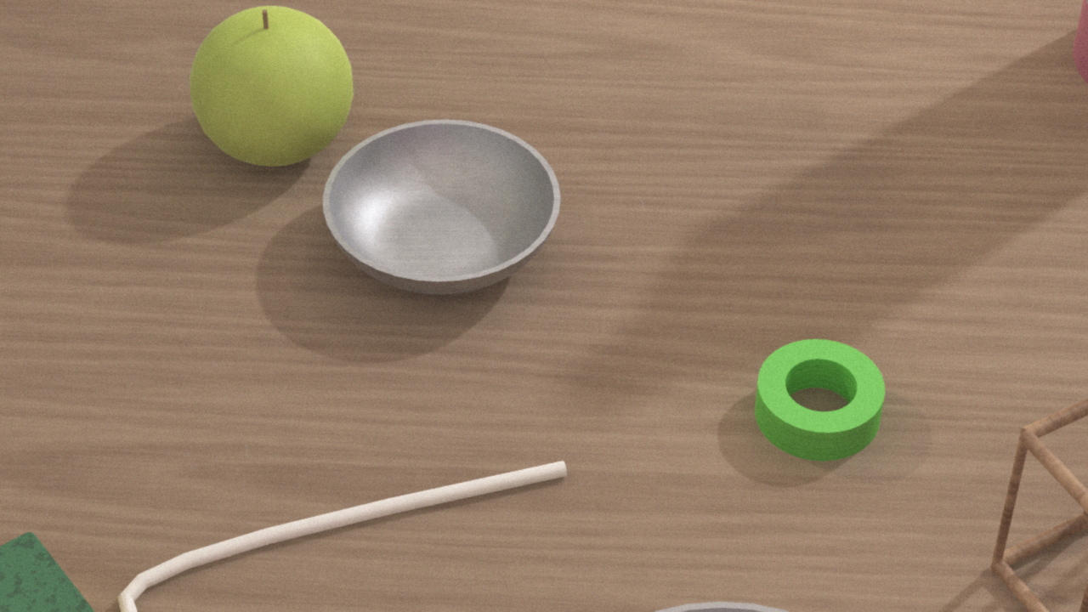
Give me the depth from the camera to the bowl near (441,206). That's 1170 mm.
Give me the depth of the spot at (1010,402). That's 1087 mm.
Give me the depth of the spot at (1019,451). That's 964 mm.
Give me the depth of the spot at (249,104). That's 1144 mm.
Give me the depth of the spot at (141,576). That's 1006 mm.
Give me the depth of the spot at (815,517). That's 1039 mm.
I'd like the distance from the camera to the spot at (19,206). About 1173 mm.
